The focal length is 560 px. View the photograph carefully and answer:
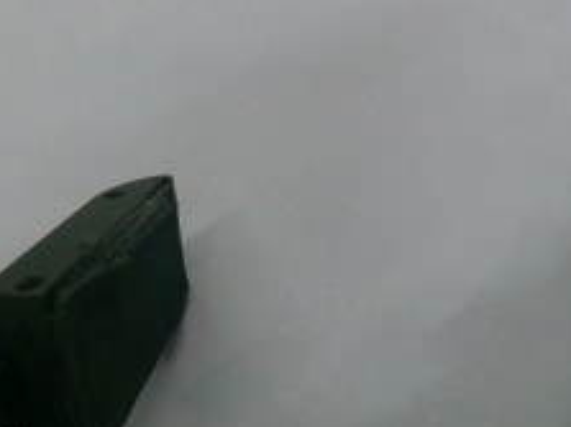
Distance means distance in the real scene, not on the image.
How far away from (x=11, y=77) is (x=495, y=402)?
0.119 meters

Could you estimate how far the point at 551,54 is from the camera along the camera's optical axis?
0.382 feet

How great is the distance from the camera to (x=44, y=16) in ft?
0.447

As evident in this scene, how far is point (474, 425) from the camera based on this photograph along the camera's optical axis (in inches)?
3.47

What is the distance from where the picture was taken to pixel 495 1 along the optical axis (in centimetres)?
12.4

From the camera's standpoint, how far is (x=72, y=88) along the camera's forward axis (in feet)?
0.414

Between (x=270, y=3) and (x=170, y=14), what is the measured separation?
0.075 ft

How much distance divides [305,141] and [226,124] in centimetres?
1.7

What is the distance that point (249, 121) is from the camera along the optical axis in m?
0.118

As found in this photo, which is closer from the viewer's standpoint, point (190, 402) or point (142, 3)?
point (190, 402)

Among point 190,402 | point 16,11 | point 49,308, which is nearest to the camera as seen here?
point 49,308

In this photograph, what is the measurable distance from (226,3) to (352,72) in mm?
36

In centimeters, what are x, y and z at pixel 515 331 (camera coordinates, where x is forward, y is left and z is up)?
(9.4, -4.1, -2.1)

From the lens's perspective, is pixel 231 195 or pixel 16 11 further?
pixel 16 11

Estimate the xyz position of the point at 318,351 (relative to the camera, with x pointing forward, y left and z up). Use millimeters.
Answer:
(97, -6, -24)

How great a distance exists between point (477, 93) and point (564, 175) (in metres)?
0.025

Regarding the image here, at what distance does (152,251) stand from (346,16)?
0.074 meters

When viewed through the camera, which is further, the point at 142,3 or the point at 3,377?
the point at 142,3

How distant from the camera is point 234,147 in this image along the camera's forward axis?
11.6 cm

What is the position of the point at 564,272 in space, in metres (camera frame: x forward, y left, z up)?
(0.097, -0.052, -0.011)

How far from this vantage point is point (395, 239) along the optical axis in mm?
103

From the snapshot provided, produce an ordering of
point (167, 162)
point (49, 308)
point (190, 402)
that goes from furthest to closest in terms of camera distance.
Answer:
point (167, 162) → point (190, 402) → point (49, 308)

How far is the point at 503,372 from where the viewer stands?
91mm
